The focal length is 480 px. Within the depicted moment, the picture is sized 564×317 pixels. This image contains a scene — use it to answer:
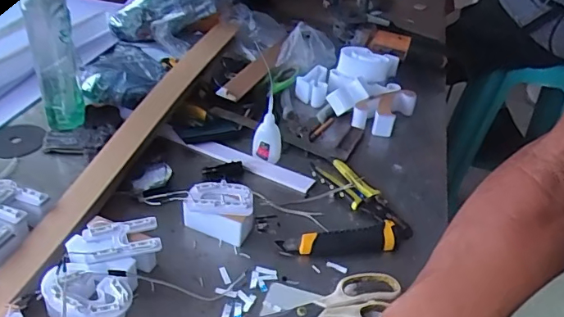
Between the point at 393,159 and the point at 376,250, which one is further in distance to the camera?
the point at 393,159

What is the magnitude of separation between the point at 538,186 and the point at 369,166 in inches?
16.26

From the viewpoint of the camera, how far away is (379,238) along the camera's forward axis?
627mm

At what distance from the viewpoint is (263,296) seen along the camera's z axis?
1.805ft

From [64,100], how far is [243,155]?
0.939ft

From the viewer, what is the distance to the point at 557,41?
1.239m

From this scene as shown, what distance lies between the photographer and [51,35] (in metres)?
0.681

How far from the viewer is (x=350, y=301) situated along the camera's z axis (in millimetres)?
535

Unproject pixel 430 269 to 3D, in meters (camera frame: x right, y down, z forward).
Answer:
(0.105, 0.078, 0.346)

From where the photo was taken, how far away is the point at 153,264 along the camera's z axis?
570 millimetres

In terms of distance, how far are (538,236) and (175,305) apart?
36.6 cm

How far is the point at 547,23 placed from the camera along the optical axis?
1.251m

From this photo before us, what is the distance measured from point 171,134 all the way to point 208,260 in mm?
261

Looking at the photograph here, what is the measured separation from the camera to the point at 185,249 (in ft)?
1.972

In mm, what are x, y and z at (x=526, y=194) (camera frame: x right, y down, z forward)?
(174, 26, 349)

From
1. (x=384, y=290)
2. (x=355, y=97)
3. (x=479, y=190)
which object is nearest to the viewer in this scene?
(x=479, y=190)

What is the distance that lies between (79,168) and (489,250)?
568 mm

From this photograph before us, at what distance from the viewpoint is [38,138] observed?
0.744m

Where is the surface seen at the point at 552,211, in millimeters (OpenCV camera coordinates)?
(190, 37, 346)

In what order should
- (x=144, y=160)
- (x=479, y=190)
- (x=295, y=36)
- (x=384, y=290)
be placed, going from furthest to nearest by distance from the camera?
(x=295, y=36)
(x=144, y=160)
(x=384, y=290)
(x=479, y=190)

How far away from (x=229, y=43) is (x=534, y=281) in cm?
80.0

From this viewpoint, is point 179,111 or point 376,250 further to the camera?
point 179,111
